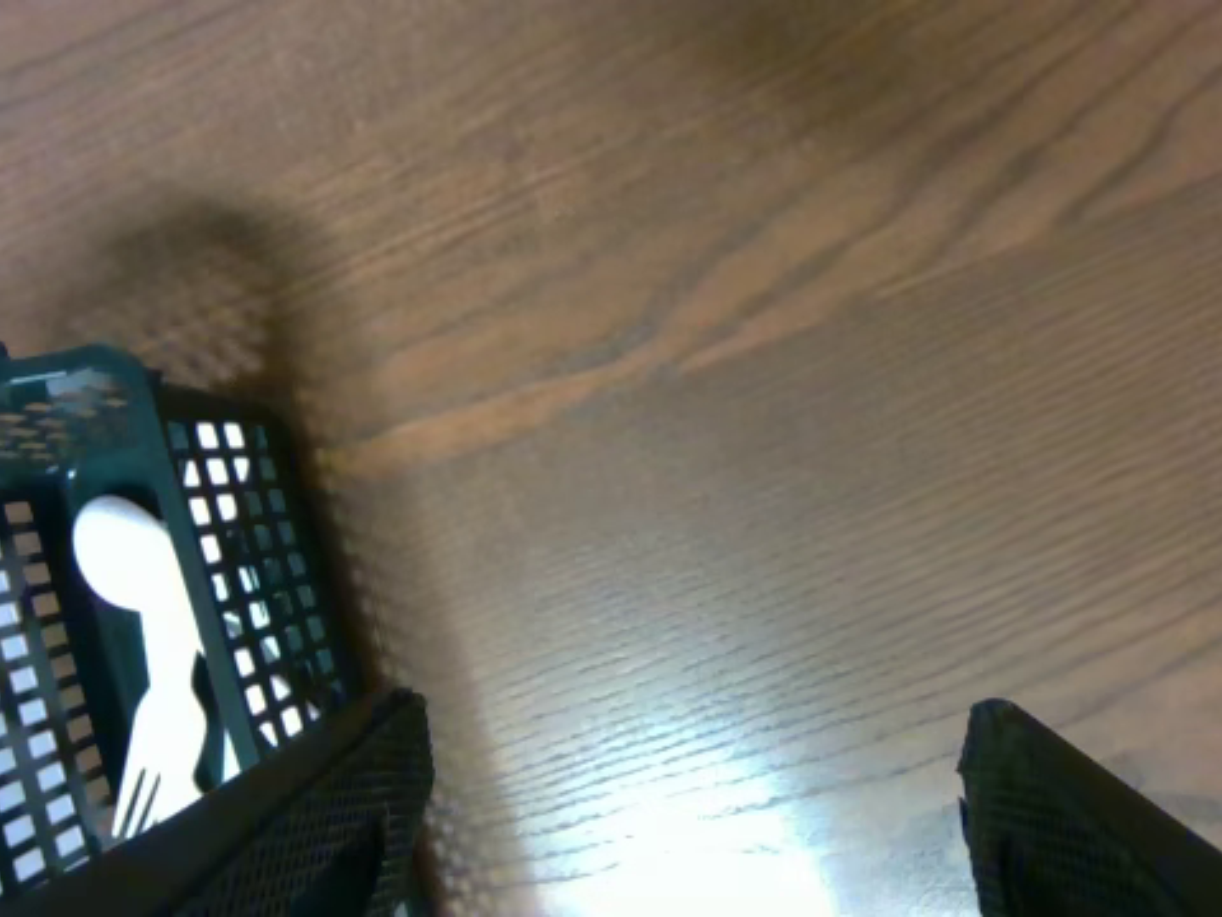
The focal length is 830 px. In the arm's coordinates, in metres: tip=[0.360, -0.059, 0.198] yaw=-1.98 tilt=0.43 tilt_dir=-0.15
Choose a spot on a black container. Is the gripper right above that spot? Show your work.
Black container: at (21, 436)
Spot straight below the gripper: (760, 545)
Offset right in the picture: about -0.251 m
Offset up in the picture: about 0.038 m
Picture right, in the arm's axes = (cos(yaw), sin(yaw)) = (cos(-1.98), sin(-1.98)) = (-0.398, -0.917)
Picture up, in the arm's axes = (-sin(yaw), cos(yaw)) = (0.917, -0.398)
Move = offset right * picture right + offset up * picture up = -0.251 * (-0.398, -0.917) + 0.038 * (0.917, -0.398) = (0.135, 0.215) m
New position = tip + move = (0.360, -0.059) + (0.135, 0.215) = (0.495, 0.156) m
Length of the move = sqrt(0.135^2 + 0.215^2) = 0.254 m
Lined up (within 0.02 m)? 0.254 >= 0.02, so no
